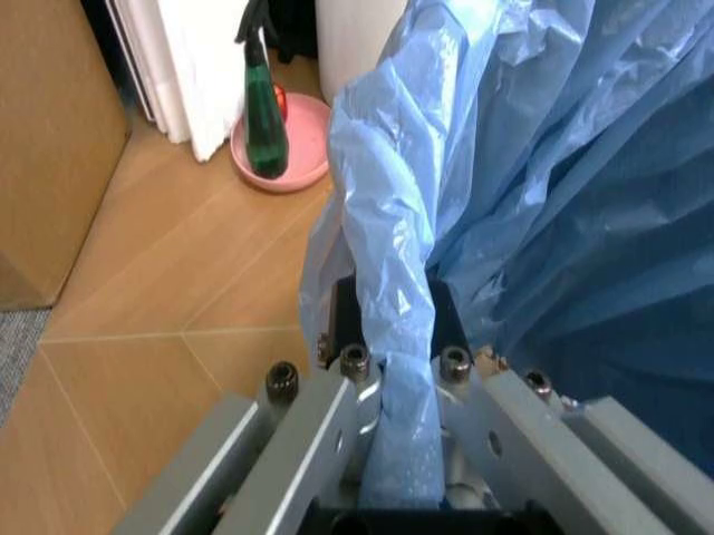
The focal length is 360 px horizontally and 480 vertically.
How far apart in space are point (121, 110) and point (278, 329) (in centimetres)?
47.0

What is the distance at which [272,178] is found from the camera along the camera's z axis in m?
0.66

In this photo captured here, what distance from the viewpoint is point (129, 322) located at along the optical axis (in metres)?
0.52

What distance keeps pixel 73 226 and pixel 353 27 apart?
516 mm

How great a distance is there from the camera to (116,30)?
2.161 feet

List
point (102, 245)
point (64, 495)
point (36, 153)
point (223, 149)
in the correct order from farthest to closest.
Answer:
point (223, 149), point (102, 245), point (36, 153), point (64, 495)

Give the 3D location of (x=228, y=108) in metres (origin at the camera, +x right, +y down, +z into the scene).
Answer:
(-0.238, -0.226, 0.674)

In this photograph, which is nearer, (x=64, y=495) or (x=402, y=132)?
(x=402, y=132)

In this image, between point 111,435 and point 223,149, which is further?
point 223,149

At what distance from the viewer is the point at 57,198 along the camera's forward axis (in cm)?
53.0

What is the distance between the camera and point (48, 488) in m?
0.42

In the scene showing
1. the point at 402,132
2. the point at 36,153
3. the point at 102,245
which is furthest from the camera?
the point at 102,245

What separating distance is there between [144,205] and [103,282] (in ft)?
0.41

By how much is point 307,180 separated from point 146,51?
30.8cm

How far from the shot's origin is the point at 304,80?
2.712ft

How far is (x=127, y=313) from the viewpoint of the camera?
1.742 ft

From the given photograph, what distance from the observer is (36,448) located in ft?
1.45

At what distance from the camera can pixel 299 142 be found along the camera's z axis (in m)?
0.71

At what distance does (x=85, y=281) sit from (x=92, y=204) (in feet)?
0.36

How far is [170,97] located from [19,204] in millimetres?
262

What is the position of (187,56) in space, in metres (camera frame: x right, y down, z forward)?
(-0.272, -0.260, 0.584)

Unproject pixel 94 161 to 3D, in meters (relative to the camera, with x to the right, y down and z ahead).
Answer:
(-0.442, -0.139, 0.608)

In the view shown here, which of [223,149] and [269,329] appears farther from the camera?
[223,149]
